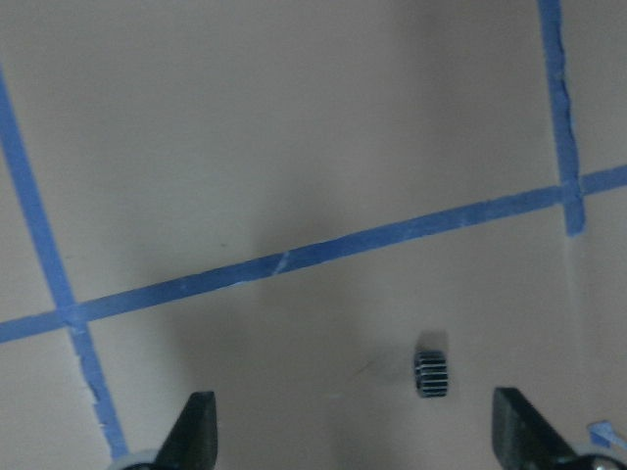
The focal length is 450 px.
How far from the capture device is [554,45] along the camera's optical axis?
0.661 feet

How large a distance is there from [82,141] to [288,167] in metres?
0.093

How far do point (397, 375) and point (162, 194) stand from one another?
14.4 cm

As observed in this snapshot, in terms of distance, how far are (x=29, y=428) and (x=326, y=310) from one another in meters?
0.162

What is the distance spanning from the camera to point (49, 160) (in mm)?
206

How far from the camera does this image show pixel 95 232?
212 millimetres

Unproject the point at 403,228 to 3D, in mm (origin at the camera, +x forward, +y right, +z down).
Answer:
(214, 41, -4)

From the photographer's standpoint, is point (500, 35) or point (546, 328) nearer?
point (500, 35)

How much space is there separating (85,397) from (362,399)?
13.9 centimetres

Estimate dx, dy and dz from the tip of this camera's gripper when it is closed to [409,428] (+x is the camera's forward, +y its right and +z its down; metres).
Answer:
(0.072, 0.035, 0.041)

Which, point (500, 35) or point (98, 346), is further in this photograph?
point (98, 346)

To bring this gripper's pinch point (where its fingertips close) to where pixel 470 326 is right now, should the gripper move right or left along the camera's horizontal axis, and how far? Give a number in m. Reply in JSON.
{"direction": "right", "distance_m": 0.064}

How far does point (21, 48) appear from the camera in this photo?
19.8cm

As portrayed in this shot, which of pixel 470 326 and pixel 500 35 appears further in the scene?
pixel 470 326

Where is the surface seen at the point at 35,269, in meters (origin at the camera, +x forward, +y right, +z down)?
(0.214, -0.132, 0.016)

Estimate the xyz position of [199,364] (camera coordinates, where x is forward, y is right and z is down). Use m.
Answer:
(0.224, -0.058, 0.063)

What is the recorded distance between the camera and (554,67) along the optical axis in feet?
0.666

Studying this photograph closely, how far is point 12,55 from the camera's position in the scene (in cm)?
19.8

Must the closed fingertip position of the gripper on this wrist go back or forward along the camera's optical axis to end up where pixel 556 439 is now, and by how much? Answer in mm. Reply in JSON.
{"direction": "back", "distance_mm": 47}

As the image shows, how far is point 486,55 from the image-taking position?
202 millimetres

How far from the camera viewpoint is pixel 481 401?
0.231m

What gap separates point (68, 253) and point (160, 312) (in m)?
0.051

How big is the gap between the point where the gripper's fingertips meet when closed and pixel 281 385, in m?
0.075

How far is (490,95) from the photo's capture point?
0.205m

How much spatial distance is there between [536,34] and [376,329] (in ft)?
0.501
